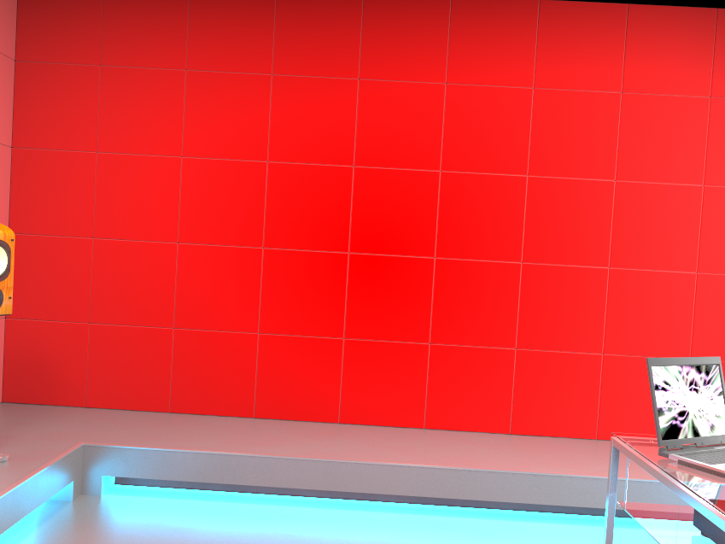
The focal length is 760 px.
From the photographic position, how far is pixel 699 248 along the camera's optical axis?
437cm

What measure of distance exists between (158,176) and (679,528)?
10.8 ft

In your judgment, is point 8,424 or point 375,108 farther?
point 375,108

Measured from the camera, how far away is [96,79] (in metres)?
4.39

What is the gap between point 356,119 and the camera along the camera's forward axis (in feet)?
14.4

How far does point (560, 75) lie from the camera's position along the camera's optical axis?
436cm

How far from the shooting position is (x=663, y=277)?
438 centimetres

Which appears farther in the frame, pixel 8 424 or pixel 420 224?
pixel 420 224

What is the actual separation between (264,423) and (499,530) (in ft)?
4.88

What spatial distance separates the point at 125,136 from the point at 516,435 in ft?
9.37

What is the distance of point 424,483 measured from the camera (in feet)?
11.8

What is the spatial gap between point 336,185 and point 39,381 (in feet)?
6.87

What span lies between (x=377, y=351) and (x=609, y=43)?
2.20 metres

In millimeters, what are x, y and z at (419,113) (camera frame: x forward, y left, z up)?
(4374, -328, 911)

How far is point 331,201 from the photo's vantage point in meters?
4.39

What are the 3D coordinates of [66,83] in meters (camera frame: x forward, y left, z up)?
(4.39, 1.72, 1.09)

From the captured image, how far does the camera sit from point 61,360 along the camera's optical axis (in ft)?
14.5

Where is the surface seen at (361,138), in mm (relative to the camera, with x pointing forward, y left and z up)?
(4379, 5, 766)

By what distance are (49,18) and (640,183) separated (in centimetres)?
353

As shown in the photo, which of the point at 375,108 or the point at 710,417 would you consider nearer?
the point at 710,417

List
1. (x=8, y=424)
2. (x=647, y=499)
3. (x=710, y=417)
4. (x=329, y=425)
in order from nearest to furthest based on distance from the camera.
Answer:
(x=710, y=417)
(x=647, y=499)
(x=8, y=424)
(x=329, y=425)

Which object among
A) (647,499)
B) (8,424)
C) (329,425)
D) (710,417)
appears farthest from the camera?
(329,425)

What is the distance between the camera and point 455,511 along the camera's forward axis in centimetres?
372
